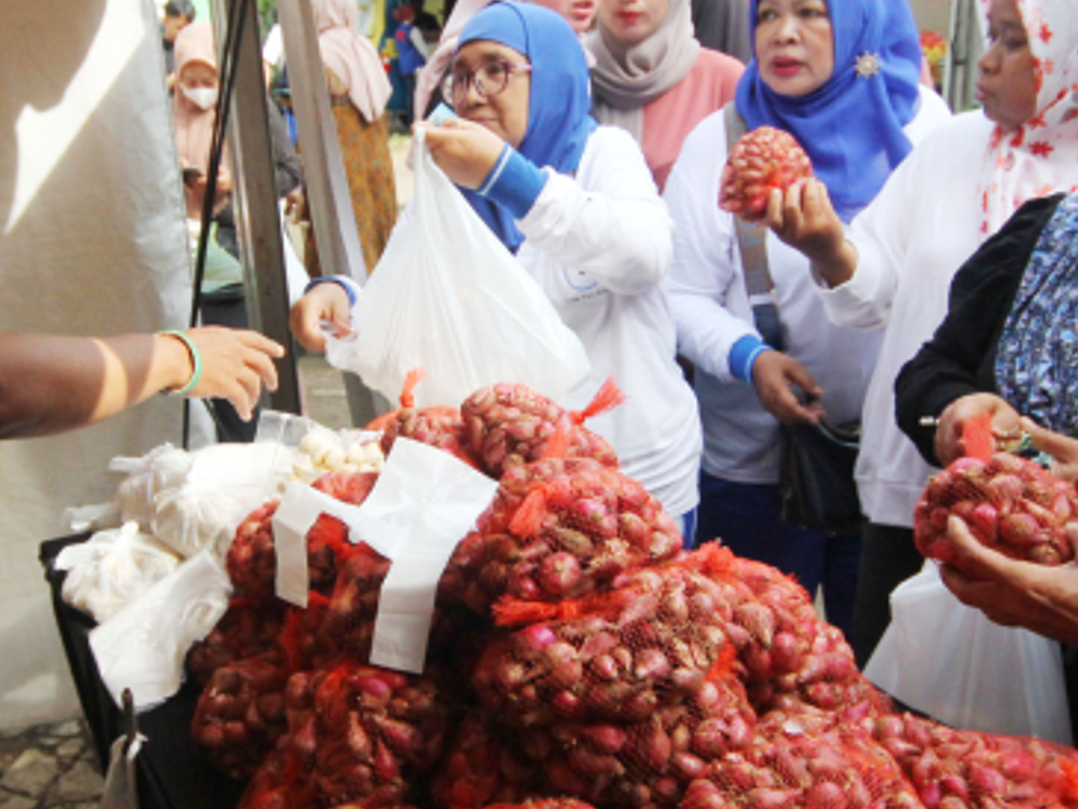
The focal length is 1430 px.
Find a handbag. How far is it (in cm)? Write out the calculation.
Position in the image: (798, 441)
Edge pixels: (728, 107), (834, 535)
Apparent span = sqrt((834 - 728)^2 + (535 - 107)^2) = 441 px
Physical span: about 55.0 cm
Distance = focal length * physical span / apparent span = 1430 * 55.0 / 441 = 178.3 cm
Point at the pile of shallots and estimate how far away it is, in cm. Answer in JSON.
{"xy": [633, 751], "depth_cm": 84.3}
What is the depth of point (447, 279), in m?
1.55
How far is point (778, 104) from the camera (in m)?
1.92
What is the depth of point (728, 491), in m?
1.99
